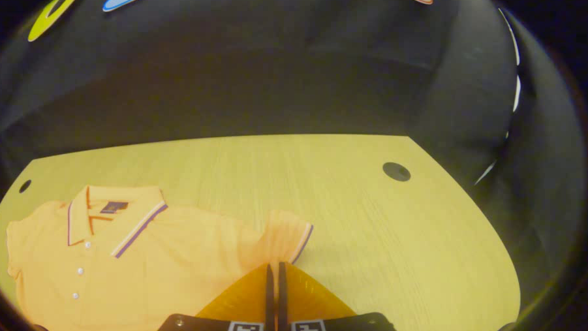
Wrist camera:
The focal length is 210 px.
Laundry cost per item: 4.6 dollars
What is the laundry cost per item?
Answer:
4.6 dollars
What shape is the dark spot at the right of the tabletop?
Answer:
oval
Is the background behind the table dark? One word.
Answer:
Yes
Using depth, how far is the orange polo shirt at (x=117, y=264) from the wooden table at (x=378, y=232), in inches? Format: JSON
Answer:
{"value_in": 11.7}
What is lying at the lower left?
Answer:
a polo shirt
